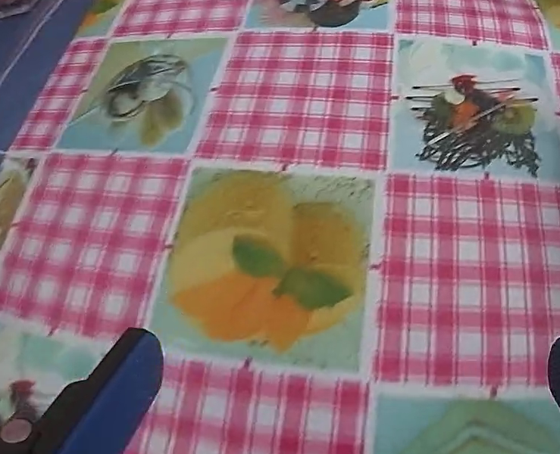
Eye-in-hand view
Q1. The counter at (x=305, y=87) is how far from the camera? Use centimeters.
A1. 30.6 cm

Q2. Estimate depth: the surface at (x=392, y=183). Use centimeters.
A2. 26.1 cm

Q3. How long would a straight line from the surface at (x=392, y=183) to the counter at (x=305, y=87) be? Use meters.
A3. 0.096 m

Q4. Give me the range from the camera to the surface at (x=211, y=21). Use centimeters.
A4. 34.9 cm

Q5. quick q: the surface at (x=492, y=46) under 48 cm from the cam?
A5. Yes

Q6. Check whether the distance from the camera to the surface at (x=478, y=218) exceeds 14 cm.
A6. Yes

